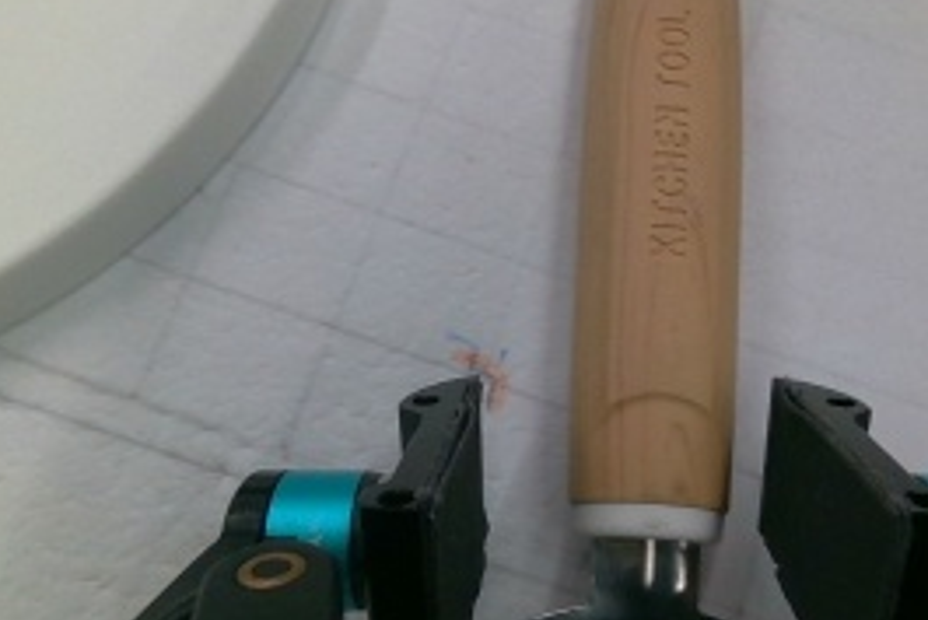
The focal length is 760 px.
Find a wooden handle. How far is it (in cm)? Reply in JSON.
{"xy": [660, 197], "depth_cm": 10.3}
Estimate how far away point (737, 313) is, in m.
0.10
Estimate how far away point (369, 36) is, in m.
0.12
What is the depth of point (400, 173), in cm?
12.1
